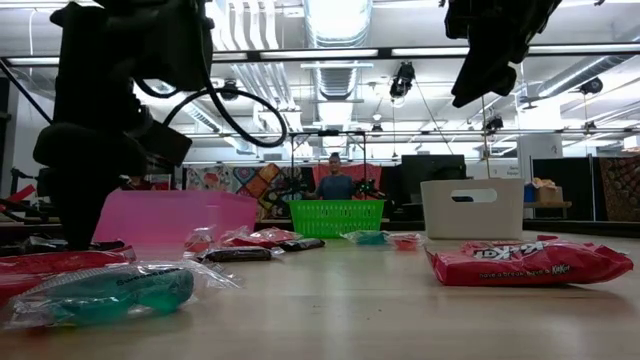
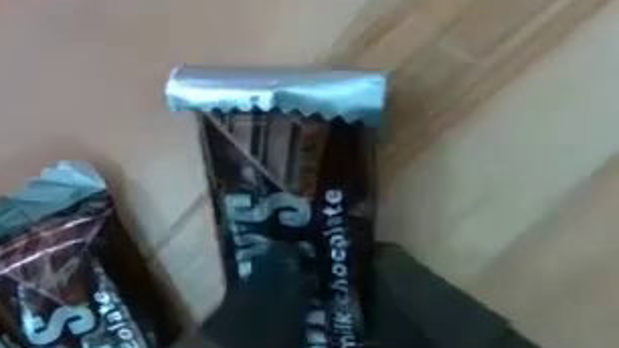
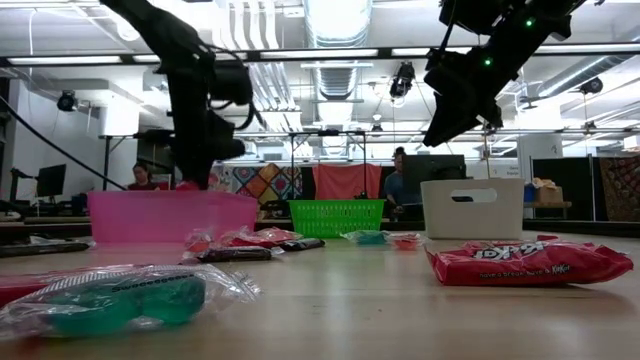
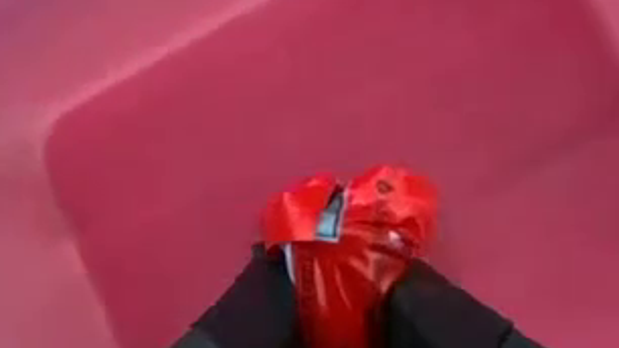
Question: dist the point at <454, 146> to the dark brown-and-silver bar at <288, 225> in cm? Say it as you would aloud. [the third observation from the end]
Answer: three centimetres

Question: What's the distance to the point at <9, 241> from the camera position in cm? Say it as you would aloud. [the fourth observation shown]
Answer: twenty centimetres

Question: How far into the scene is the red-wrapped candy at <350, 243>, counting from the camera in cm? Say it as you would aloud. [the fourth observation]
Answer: nine centimetres

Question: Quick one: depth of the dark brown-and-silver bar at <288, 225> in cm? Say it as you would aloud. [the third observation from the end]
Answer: ten centimetres

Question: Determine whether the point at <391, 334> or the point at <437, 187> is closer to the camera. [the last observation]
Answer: the point at <391, 334>

